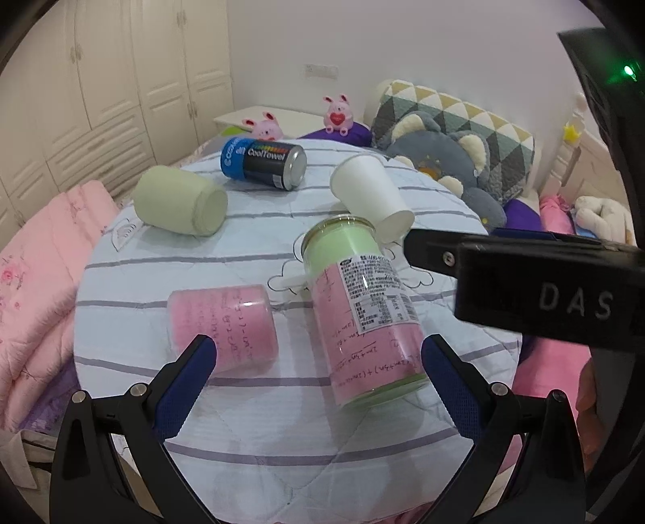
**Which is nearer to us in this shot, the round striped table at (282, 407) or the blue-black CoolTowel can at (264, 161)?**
round striped table

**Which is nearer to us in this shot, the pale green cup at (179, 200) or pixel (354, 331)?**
pixel (354, 331)

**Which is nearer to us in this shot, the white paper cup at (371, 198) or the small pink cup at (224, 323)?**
small pink cup

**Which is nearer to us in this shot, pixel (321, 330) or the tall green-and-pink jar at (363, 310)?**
tall green-and-pink jar at (363, 310)

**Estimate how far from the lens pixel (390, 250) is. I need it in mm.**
254

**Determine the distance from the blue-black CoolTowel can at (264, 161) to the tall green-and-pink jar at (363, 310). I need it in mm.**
239

